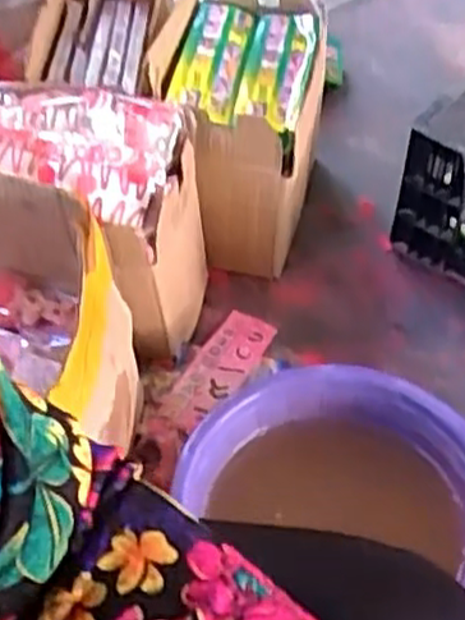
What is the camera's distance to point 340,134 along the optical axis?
1243 mm

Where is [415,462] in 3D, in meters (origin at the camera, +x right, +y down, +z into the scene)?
(0.178, 0.147, 0.836)

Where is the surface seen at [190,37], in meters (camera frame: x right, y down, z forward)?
(-0.046, -0.304, 1.036)

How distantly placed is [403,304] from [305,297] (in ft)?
0.389

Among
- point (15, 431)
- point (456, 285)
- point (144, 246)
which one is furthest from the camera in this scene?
point (456, 285)

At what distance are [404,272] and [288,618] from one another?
83.1 centimetres

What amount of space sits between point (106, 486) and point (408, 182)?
759mm

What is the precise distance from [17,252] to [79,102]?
6.47 inches

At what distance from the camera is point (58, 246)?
84.3 cm

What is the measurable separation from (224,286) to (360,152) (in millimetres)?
307

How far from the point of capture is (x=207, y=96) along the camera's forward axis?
3.204 ft

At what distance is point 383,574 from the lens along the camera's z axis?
363 mm

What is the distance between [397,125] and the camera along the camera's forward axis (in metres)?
1.224

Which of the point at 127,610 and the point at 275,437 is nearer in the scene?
the point at 127,610

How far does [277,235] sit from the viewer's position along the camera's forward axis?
3.306ft

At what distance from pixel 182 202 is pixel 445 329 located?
367 mm

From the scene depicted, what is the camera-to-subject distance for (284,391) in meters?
0.855

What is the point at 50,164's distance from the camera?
85.6 centimetres

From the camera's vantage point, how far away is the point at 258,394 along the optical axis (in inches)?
32.99

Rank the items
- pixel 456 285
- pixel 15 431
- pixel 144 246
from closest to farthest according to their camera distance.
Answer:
1. pixel 15 431
2. pixel 144 246
3. pixel 456 285

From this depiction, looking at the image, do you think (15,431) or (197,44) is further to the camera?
(197,44)

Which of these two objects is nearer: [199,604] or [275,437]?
[199,604]

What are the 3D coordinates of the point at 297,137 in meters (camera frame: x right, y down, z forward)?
(0.065, -0.171, 0.906)
